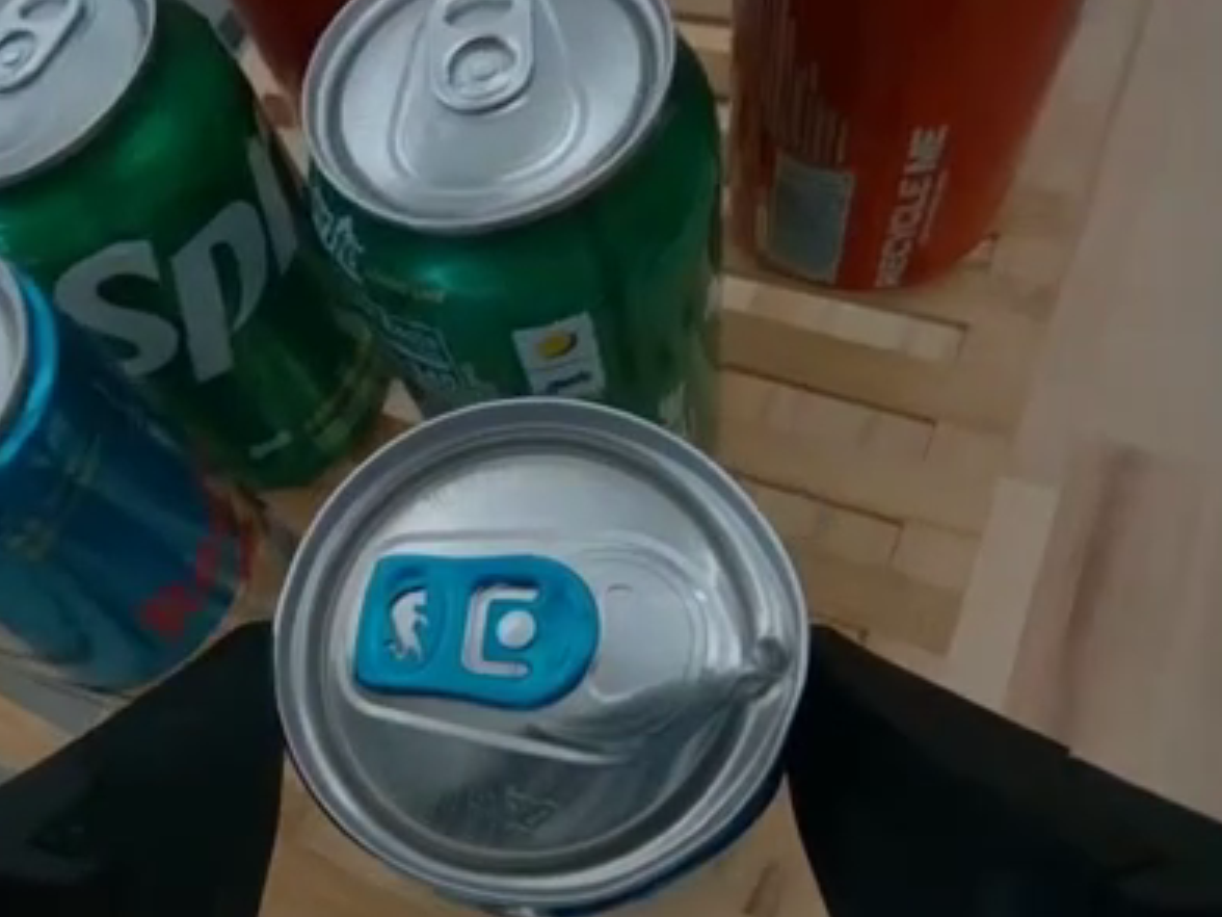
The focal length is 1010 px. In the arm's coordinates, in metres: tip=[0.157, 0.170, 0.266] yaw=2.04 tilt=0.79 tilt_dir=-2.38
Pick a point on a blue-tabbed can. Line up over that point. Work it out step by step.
Blue-tabbed can: at (537, 650)
Where the gripper would land: (558, 684)
Offset right in the image ≈ 0.001 m
Offset up in the image ≈ 0.000 m
Image right, in the arm's axes = (cos(yaw), sin(yaw)) = (cos(2.04), sin(2.04)) = (-0.452, 0.892)
Image up, in the arm's axes = (-sin(yaw), cos(yaw)) = (-0.892, -0.452)
Move = offset right × image right + offset up × image up = 0.001 × (-0.452, 0.892) + 0.000 × (-0.892, -0.452) = (0.000, 0.001) m
Goal = tip + move = (0.157, 0.170) + (0.000, 0.001) = (0.157, 0.171) m
Length of the move = √(0.000² + 0.001²) = 0.001 m
Lined up before the move (within 0.02 m)? 0.001 < 0.02, so yes
